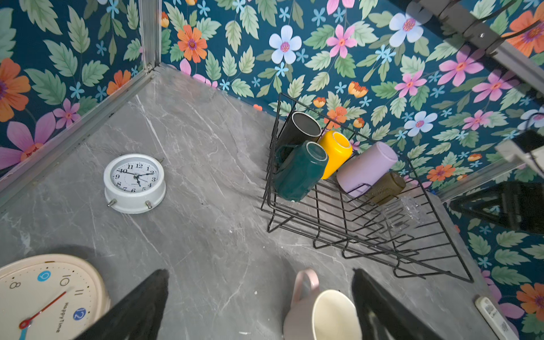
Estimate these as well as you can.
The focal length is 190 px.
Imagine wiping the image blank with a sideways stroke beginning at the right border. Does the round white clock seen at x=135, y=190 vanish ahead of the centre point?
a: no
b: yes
a: no
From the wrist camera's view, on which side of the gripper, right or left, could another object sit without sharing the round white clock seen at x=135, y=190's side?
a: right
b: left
a: right
